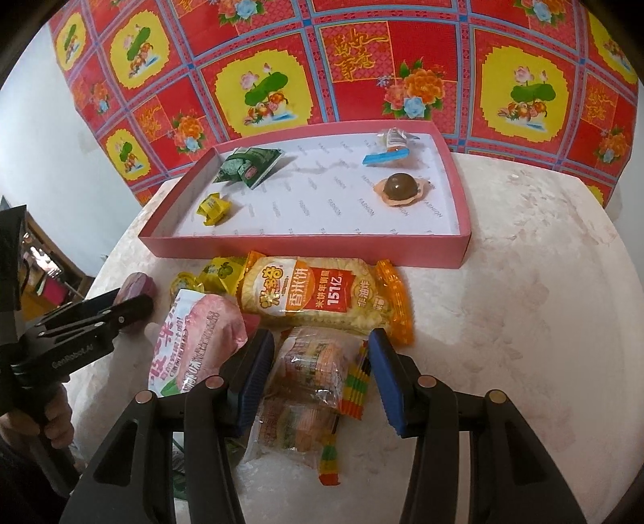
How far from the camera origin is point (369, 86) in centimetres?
19.9

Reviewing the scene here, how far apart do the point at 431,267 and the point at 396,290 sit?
0.108ft

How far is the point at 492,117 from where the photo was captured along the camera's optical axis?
180 mm

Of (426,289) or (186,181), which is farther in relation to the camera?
(186,181)

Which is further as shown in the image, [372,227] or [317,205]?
[317,205]

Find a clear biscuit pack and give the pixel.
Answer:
(310, 375)

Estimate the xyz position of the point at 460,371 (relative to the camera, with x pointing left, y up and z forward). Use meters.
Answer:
(-0.074, -0.054, 0.109)

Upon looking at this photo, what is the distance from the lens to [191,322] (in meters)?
0.114

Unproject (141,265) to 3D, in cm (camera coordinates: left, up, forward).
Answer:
(20.2, 0.5, 22.1)

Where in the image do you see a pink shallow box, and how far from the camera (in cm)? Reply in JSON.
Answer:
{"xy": [306, 246], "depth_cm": 15.0}

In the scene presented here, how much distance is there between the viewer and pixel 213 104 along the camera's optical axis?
0.776 feet

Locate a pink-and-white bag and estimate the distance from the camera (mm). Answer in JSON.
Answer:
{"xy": [193, 343], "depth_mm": 105}

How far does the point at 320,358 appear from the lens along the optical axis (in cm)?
10.2

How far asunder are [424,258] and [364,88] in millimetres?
191

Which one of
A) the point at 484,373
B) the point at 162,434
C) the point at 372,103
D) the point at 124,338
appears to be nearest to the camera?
the point at 162,434

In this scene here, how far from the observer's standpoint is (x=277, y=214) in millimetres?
211

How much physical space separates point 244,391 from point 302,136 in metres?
0.275

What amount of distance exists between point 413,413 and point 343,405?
0.036 m

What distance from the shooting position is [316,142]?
0.264 m

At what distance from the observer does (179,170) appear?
1.099 feet

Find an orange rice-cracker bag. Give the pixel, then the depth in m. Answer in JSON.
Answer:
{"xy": [322, 296], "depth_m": 0.130}
